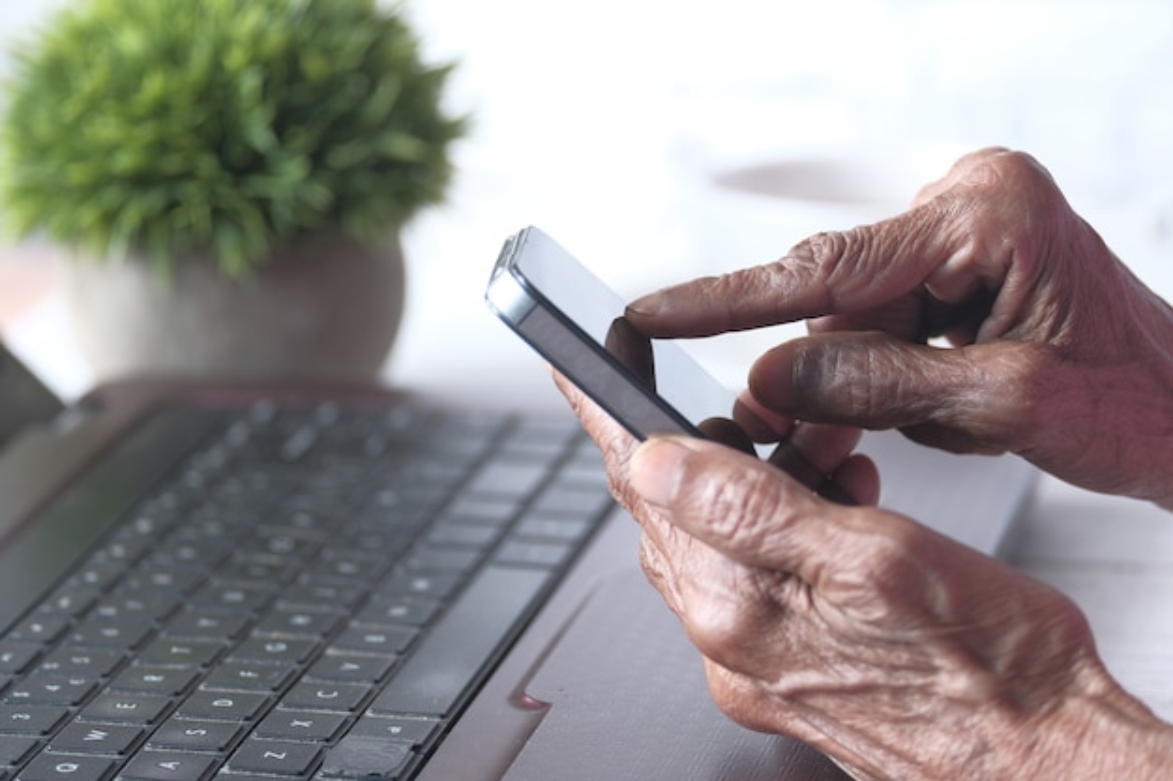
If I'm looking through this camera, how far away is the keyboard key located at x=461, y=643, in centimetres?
84.1 centimetres.

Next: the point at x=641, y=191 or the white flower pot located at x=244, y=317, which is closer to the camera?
The white flower pot located at x=244, y=317.

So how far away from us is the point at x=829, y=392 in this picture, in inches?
31.3 inches.

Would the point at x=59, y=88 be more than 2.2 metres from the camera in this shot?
Nope.

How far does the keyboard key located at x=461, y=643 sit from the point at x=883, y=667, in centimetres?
17.8 centimetres.

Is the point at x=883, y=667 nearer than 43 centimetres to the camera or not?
Nope.

